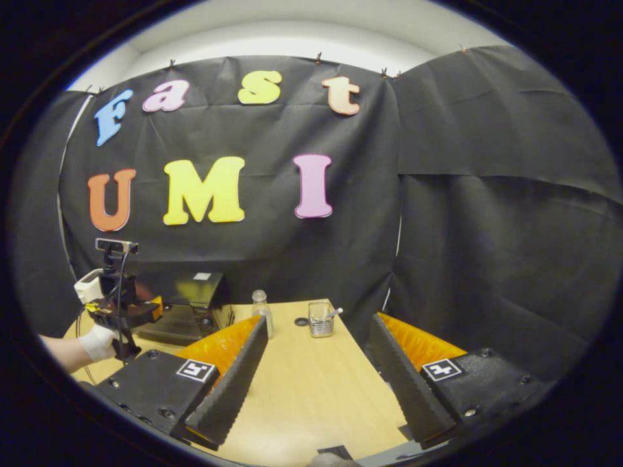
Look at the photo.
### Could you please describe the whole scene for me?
A wooden table holds a glass container, a bottle-like item and a dark box-shaped object, with black fabric hanging behind it. Colourful letters on the fabric spell "Fast UMI". At the left, a person's gloved hand is by a dark device, while a gripper's two jaws are in the foreground.

### Where along the depth axis is the point at (187, 305), counting from the camera in centimetres? Answer in a sentence.
Measured from the camera, the point at (187, 305) is 43.0cm away.

### Pick the nearer of the wooden table at (301, 389) and the surface at (390, 292). Answer in a sentence.
Depth-wise, of the wooden table at (301, 389) and the surface at (390, 292), the nearer is the wooden table at (301, 389).

### What is the depth value of the surface at (350, 113) in centimetres? Answer in a sentence.
The surface at (350, 113) has a depth from the camera of 77.8cm.

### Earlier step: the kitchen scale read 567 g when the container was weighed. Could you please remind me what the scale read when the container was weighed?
The scale read 567 g.

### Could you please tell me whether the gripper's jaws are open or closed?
The gripper's jaws are open.

### ok so the surface at (178, 333) and the surface at (344, 190), which one is further away from the camera in this shot
Answer in a sentence.
Comparing how far the surface at (178, 333) and the surface at (344, 190) are from the camera, the farther is the surface at (344, 190).

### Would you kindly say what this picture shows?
It is a fisheye view past a gripper's two jaws, showing a wooden table with a few items on it in front of a black curtain with colourful letters.

